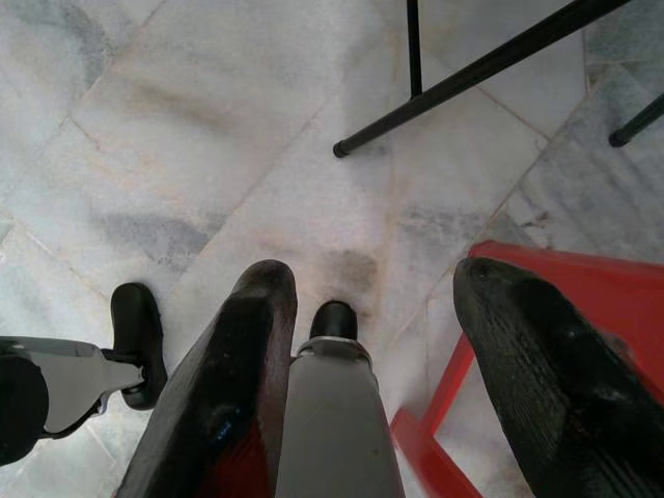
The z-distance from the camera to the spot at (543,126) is 26 in.
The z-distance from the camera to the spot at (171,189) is 26 in.
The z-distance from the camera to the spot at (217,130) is 26 in.
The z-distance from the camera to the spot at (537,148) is 26 in.
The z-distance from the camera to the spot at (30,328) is 26 in.
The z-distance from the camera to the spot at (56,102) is 27 in.
